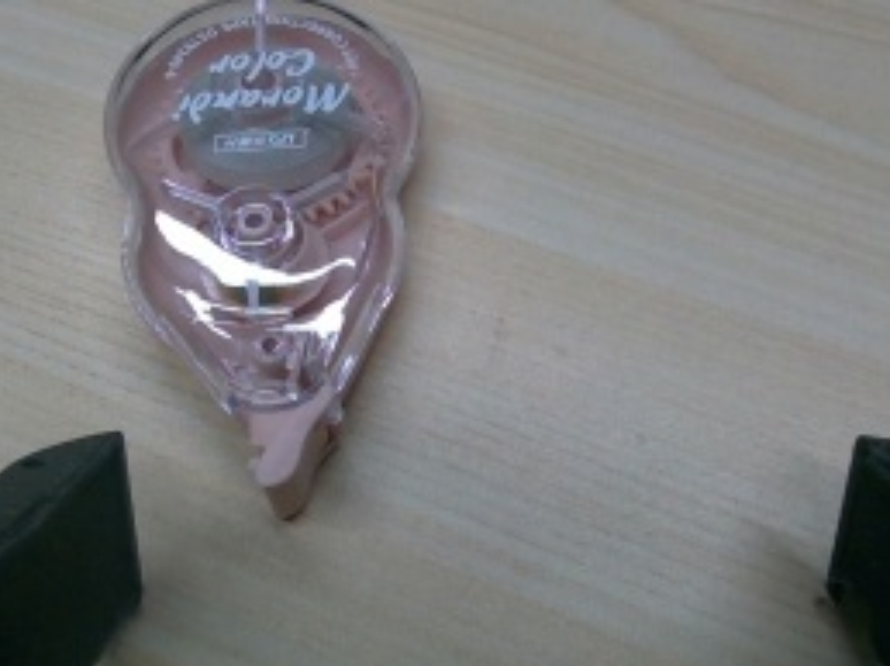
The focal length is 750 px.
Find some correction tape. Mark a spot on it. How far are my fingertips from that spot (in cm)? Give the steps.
Where the fingertips would meet: at (475, 457), depth ≈ 11.2 cm
Correction tape: at (263, 101), depth ≈ 12.2 cm
Ahead = object depth - fingertip depth = 12.2 - 11.2 = 1.0 cm
Right of the fingertips ≈ -3.4 cm
Down from the fingertips ≈ -5.8 cm
Total distance = √(ahead² + right² + down²) = √(1.0² + (-3.4)² + (-5.8)²) = 6.8 cm
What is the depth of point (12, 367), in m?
0.12
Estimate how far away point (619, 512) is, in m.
0.11
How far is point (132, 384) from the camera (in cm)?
11.6
